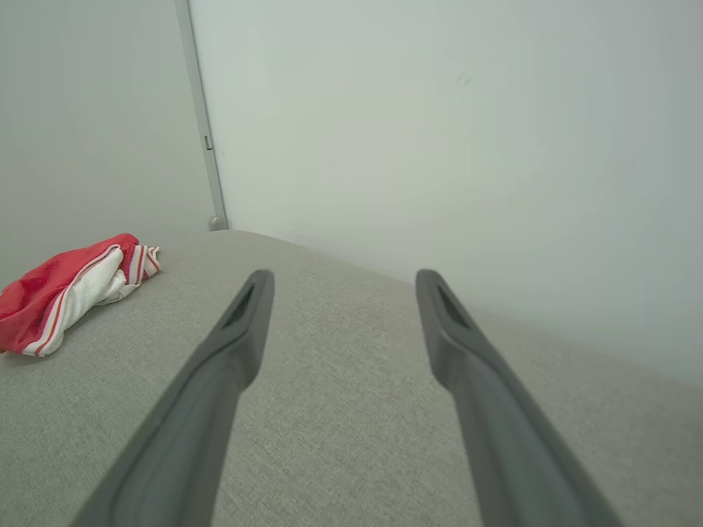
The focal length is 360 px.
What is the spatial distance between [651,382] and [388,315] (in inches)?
10.30

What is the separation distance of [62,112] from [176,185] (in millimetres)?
277

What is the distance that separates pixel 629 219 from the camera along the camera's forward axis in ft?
1.54

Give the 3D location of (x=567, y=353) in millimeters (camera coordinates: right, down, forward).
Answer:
(223, 93, 373)

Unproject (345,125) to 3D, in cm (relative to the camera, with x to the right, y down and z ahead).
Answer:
(-1.2, -26.3, 67.4)

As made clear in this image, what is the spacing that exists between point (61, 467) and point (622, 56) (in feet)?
2.25

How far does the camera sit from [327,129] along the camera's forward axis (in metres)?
0.70

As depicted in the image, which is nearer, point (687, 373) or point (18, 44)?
point (687, 373)

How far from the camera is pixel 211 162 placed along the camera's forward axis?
94.4 centimetres

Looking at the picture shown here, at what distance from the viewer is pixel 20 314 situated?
342 millimetres

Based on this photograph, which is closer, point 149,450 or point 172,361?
point 149,450

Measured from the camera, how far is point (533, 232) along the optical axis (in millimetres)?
546

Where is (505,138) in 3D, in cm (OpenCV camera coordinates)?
(22.3, -18.2, 52.1)

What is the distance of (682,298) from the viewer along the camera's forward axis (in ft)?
1.52

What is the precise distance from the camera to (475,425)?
0.230ft

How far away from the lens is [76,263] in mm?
448

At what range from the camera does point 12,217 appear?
624 mm

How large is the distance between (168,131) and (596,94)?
0.84 m

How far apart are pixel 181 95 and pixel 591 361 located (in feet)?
3.09

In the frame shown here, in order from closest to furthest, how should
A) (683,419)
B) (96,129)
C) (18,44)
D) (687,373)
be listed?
(683,419) < (687,373) < (18,44) < (96,129)

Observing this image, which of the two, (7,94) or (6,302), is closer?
(6,302)

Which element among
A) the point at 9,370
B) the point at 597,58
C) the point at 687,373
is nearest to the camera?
the point at 9,370

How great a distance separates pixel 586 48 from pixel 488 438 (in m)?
0.54
